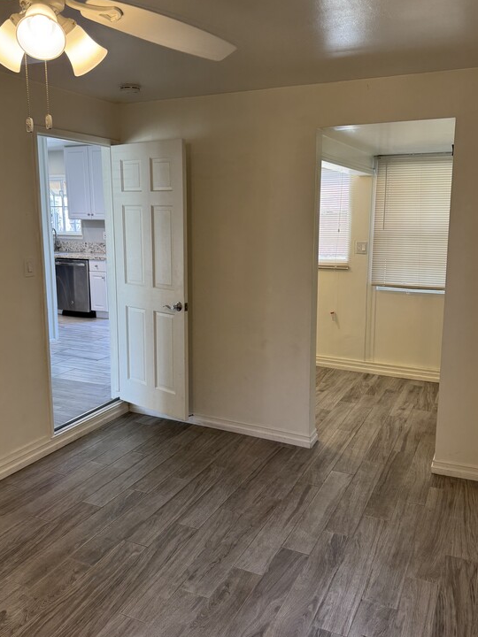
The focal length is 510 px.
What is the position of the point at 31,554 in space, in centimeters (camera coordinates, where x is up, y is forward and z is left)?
(-111, 246, 98)

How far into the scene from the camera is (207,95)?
135 inches

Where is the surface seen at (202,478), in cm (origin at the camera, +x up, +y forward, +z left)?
(-98, 316, 22)

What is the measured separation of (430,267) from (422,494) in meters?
2.53

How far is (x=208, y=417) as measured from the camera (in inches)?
154

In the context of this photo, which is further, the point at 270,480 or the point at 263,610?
the point at 270,480

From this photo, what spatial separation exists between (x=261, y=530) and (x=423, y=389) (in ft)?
8.73

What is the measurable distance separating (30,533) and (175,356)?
1479mm

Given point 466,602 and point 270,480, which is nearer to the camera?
point 466,602

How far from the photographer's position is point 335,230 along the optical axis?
17.2ft

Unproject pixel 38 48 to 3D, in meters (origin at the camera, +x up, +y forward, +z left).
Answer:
(0.71, 1.30, 0.53)

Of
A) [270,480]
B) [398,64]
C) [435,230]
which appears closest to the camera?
[398,64]

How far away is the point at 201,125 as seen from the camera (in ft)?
11.5

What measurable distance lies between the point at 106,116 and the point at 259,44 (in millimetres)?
1763

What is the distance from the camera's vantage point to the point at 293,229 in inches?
131

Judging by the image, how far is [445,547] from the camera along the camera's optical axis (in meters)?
2.50

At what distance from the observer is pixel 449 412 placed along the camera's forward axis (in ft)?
10.2

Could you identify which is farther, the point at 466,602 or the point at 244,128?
the point at 244,128

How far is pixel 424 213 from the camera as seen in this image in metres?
4.79

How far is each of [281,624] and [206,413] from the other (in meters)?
1.96

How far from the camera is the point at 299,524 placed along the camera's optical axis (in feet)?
8.87

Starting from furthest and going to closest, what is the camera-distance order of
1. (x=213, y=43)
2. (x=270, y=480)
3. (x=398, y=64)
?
(x=270, y=480), (x=398, y=64), (x=213, y=43)

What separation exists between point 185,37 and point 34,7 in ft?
1.63
